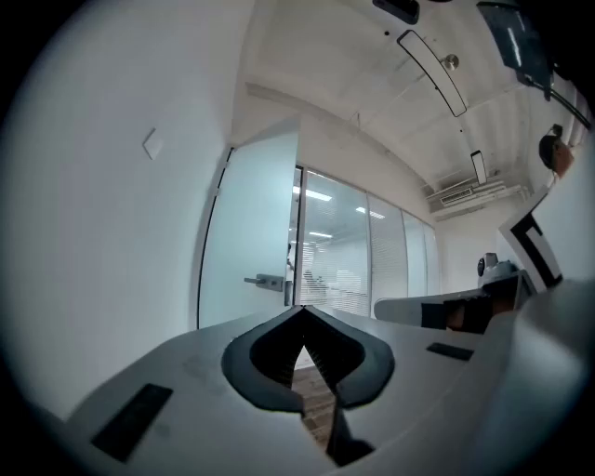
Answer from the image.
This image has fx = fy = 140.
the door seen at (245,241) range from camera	84.4 cm
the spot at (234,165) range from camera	118.9 cm
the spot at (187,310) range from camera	89.2 cm
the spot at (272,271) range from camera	68.8 cm
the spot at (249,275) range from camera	76.2 cm
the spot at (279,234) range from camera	71.9 cm
